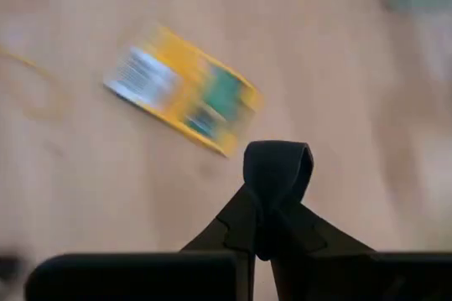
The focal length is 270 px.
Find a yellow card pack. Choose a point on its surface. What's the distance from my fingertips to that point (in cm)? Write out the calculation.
Where the fingertips would meet: pixel (262, 196), depth ≈ 10.9 cm
Yellow card pack: pixel (167, 78), depth ≈ 23.3 cm
Forward = object depth − fingertip depth = 23.3 − 10.9 = 12.4 cm
Right of the fingertips ≈ -6.9 cm
Down from the fingertips ≈ -7.9 cm
Straight-line distance = √(forward² + right² + down²) = √(12.4² + (-6.9)² + (-7.9)²) = 16.2 cm
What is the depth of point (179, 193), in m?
0.233
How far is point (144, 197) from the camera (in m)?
0.226
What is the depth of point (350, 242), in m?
0.063
